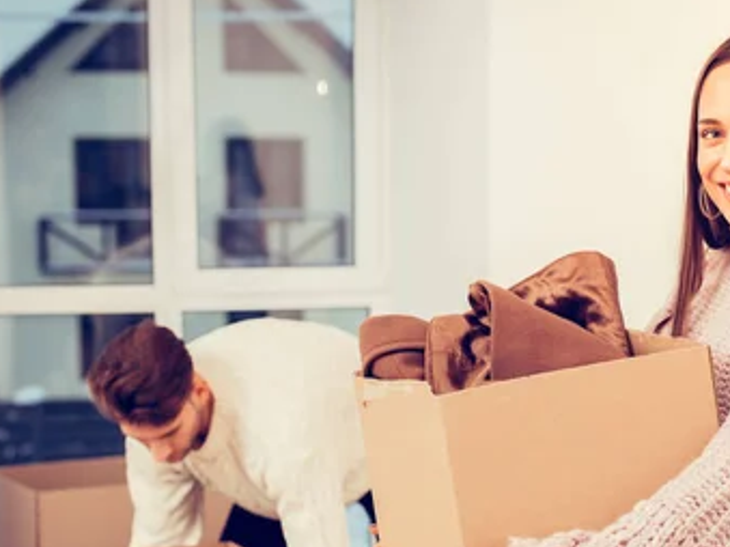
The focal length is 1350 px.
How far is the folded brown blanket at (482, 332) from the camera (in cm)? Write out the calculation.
Edge pixels: (360, 356), (620, 303)
True span ~ 24.9 cm
Apparent span = sqrt((620 - 360)**2 + (356 - 303)**2) = 265 px
Distance from the camera = focal length * true span / apparent span = 1350 * 24.9 / 265 = 126.8 cm
